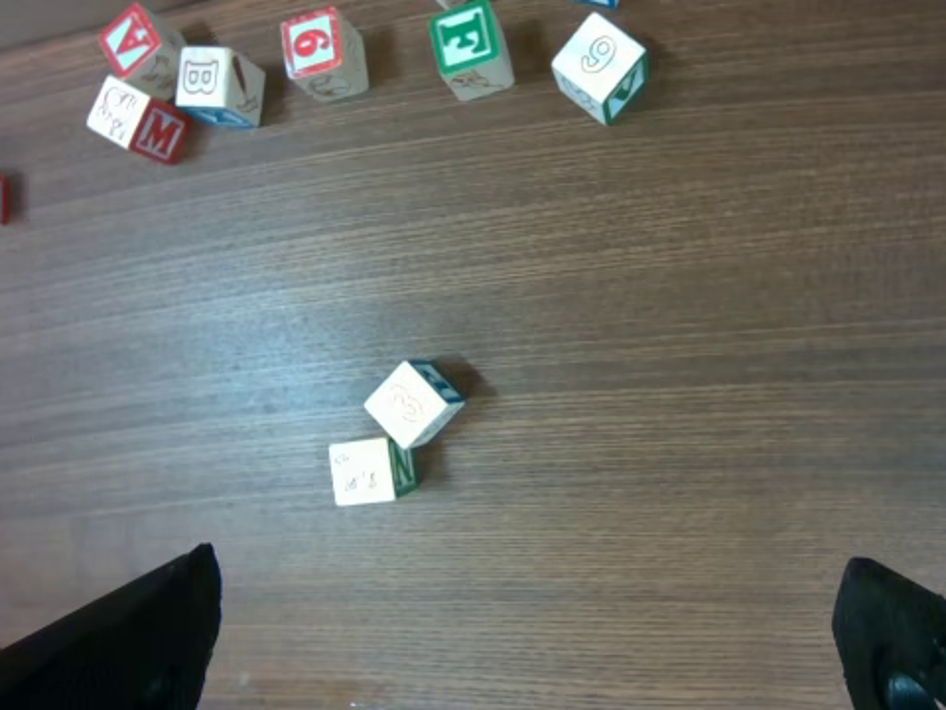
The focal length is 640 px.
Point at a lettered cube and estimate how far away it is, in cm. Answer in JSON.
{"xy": [326, 60], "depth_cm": 30.6}
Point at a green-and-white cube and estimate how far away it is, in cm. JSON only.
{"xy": [466, 32], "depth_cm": 29.2}
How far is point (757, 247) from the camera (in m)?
0.294
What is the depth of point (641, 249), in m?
0.304
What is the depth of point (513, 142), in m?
0.318
